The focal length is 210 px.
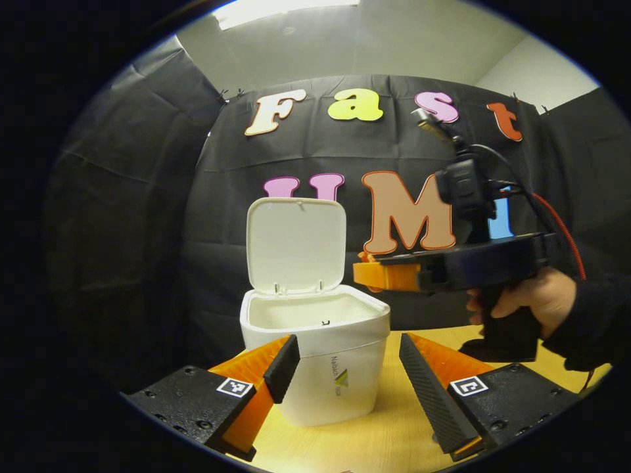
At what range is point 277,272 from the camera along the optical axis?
1.217ft

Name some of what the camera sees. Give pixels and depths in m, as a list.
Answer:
- white bin [331,368]: 0.209 m

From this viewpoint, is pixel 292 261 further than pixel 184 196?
No

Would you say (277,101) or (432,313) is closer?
(432,313)

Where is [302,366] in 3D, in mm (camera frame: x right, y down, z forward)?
(-23, 171, 199)

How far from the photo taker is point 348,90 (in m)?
0.709

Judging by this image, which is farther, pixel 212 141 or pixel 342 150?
pixel 212 141

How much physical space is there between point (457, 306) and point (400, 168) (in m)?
0.602

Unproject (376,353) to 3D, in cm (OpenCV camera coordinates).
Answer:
(7.6, 18.0, 23.1)

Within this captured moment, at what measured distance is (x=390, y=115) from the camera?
650 millimetres

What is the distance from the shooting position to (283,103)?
0.789m

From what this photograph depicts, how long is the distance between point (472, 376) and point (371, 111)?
2.985 ft

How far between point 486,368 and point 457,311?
710mm

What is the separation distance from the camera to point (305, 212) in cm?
37.5

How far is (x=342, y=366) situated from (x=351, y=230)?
51.6 cm

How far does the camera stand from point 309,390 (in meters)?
0.203

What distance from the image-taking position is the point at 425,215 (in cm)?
60.0

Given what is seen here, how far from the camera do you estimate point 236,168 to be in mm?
812
